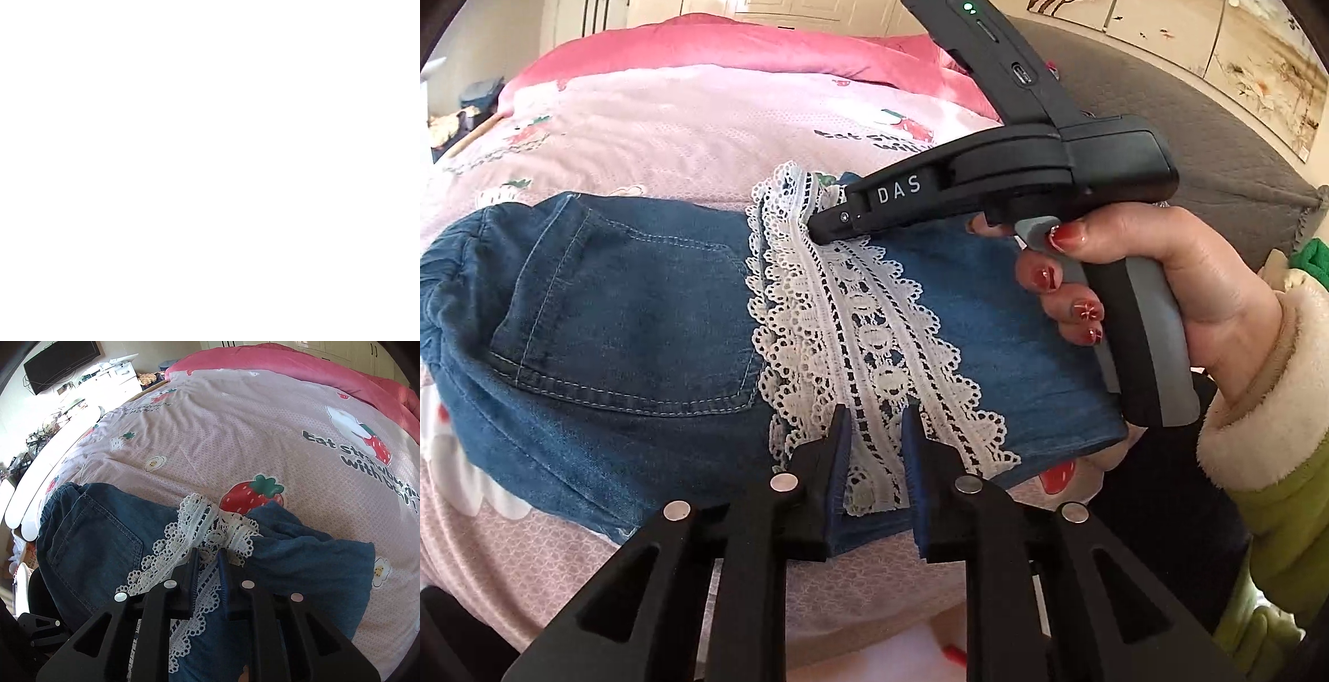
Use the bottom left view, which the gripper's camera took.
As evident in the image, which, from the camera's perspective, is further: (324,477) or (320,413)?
(320,413)

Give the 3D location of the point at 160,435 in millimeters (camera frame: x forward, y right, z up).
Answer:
(252, -84, 138)

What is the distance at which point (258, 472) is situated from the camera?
165mm

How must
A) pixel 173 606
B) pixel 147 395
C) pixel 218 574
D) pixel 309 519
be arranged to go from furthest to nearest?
pixel 147 395
pixel 309 519
pixel 218 574
pixel 173 606

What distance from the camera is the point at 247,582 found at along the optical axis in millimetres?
73

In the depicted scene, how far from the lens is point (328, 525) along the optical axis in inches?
4.58

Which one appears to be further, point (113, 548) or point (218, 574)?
point (113, 548)

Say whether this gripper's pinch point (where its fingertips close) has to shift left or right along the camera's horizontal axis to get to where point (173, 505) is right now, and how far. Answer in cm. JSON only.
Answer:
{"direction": "left", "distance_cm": 3.7}

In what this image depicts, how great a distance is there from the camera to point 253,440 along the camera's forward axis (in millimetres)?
192

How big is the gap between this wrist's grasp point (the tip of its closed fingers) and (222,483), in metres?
0.081

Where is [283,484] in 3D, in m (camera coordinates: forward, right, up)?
(0.150, 0.077, 0.030)

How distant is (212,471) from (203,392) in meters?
0.313

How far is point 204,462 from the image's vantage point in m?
0.191

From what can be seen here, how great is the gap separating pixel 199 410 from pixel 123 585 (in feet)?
1.016

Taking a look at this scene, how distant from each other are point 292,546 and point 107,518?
16.8 centimetres

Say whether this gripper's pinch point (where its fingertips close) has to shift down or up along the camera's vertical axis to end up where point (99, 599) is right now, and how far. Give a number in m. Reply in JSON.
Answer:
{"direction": "down", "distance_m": 0.044}

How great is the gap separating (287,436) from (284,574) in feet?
0.607

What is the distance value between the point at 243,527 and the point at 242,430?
16.9 centimetres

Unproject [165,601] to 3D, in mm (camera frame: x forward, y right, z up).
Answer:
(61, -18, -38)

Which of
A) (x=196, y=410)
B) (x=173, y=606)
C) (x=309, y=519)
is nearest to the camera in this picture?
(x=173, y=606)

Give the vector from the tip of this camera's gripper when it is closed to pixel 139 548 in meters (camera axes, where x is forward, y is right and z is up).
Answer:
(0.001, -0.062, 0.006)

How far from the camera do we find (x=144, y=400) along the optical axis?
462 mm

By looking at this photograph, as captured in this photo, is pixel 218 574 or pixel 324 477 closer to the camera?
pixel 218 574

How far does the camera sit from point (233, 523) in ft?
0.357

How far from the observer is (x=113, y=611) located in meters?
0.052

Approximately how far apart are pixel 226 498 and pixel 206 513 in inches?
2.16

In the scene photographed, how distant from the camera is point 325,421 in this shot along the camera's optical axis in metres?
0.186
